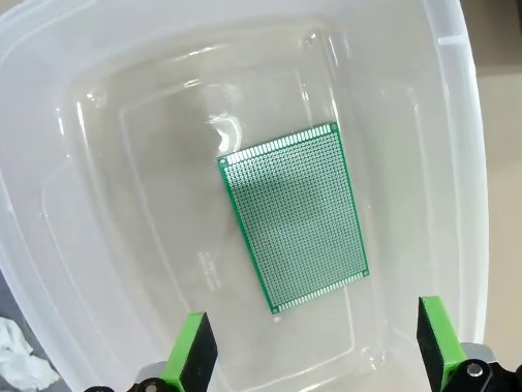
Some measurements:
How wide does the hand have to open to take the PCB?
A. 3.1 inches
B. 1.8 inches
A
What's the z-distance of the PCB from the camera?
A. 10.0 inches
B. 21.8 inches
A
